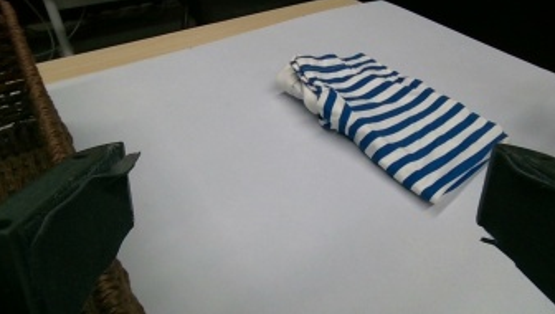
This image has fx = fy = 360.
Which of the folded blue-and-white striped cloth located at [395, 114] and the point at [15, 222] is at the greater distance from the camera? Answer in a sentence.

From the camera's viewpoint, the farther of the folded blue-and-white striped cloth located at [395, 114] and the point at [15, 222] is the folded blue-and-white striped cloth located at [395, 114].

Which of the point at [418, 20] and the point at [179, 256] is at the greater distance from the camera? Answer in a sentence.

From the camera's viewpoint, the farther of the point at [418, 20] and the point at [179, 256] is the point at [418, 20].

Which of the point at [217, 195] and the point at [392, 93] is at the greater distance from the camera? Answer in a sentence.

From the camera's viewpoint, the farther of the point at [217, 195] and the point at [392, 93] is the point at [392, 93].

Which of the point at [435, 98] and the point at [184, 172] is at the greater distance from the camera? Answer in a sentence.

From the camera's viewpoint, the farther of the point at [435, 98] and the point at [184, 172] is the point at [435, 98].

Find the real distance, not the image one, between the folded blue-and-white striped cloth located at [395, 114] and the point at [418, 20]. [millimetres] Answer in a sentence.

The folded blue-and-white striped cloth located at [395, 114] and the point at [418, 20] sit about 323mm from each other.

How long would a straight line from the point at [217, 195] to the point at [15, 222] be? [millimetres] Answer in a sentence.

The distance separating the point at [217, 195] and the point at [15, 222] is roughly 250mm.

